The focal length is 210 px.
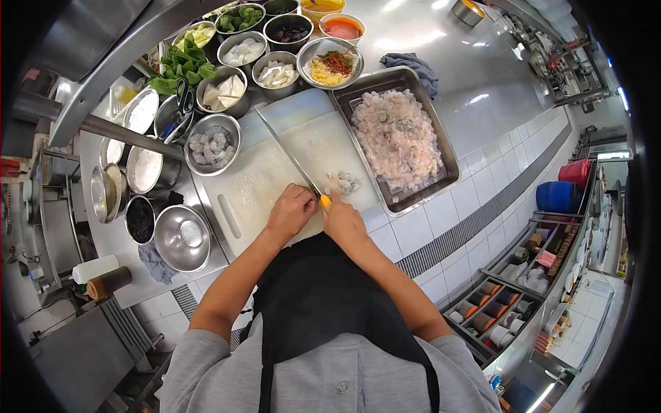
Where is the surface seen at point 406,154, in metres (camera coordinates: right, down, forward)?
(0.218, -0.139, 0.495)

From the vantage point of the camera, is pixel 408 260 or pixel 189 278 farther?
pixel 408 260

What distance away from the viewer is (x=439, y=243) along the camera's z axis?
1.867 metres

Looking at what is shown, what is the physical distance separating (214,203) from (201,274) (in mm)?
234

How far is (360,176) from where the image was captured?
51.0 cm

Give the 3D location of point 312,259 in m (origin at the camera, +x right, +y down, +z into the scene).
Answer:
(-0.021, 0.117, 0.486)

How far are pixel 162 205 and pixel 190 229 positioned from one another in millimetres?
132

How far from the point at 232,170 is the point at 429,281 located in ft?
5.736

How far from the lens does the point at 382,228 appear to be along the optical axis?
5.397 feet

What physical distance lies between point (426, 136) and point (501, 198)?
206.1 centimetres

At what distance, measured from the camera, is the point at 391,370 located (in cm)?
16.4

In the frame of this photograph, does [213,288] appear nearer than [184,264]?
Yes

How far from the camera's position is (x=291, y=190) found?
0.448 metres

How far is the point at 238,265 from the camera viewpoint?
0.377 meters

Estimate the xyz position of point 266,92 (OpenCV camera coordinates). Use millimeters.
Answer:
(-145, -311, 486)

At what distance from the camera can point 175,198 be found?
512 millimetres

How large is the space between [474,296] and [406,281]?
161.0cm

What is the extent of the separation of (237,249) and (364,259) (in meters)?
0.314

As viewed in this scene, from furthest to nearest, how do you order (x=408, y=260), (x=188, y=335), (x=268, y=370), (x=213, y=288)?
(x=408, y=260) → (x=213, y=288) → (x=188, y=335) → (x=268, y=370)

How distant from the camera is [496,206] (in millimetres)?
1706

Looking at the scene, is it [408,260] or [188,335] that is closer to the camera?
[188,335]

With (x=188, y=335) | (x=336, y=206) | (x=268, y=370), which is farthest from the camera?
(x=336, y=206)

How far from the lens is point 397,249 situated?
60.88 inches
